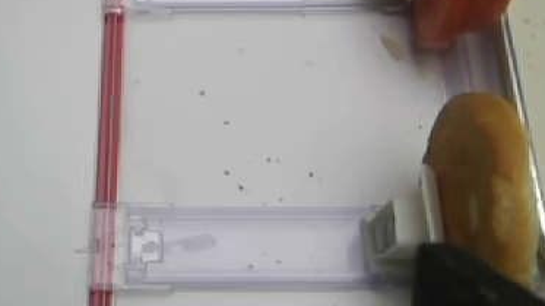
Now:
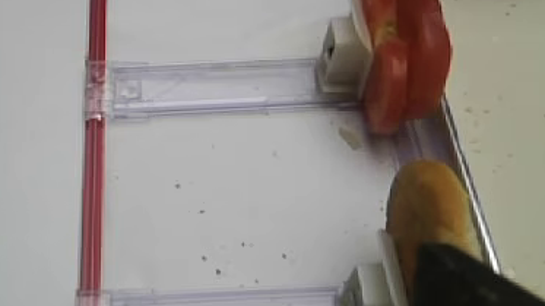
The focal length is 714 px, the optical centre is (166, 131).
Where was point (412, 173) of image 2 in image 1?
[469, 109]
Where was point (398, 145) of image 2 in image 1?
[444, 59]
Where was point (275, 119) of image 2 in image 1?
[312, 22]
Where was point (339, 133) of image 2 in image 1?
[381, 41]
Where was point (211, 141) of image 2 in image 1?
[240, 44]
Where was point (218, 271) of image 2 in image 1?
[241, 187]
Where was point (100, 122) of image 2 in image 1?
[119, 16]
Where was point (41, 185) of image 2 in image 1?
[56, 84]
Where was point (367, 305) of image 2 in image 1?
[400, 241]
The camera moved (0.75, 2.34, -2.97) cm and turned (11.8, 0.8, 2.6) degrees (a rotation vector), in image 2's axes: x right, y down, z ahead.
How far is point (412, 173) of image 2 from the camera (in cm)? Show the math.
In image 1: (469, 109)
Lens distortion: small
Without the rotation = (469, 109) rotated by (-11.8, -0.8, -2.6) degrees = (463, 243)
Shift in y = 243 - 173 = 70 px
Pixels from centre = 243 - 131 = 112 px
Depth = (focal length * move down - pixels from centre * move ahead) / shift = (714 * 2.34 - 112 * (-2.97)) / 70 = (1670.76 - (-332.64)) / 70 = 2003.4 / 70 = 28.6 cm
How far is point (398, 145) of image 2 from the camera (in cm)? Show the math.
In image 1: (444, 59)
Lens distortion: small
Without the rotation = (444, 59) rotated by (-11.8, -0.8, -2.6) degrees = (432, 194)
Shift in y = 194 - 145 = 49 px
Pixels from centre = 194 - 131 = 63 px
Depth = (focal length * move down - pixels from centre * move ahead) / shift = (714 * 2.34 - 63 * (-2.97)) / 49 = (1670.76 - (-187.11)) / 49 = 1857.87 / 49 = 37.9 cm
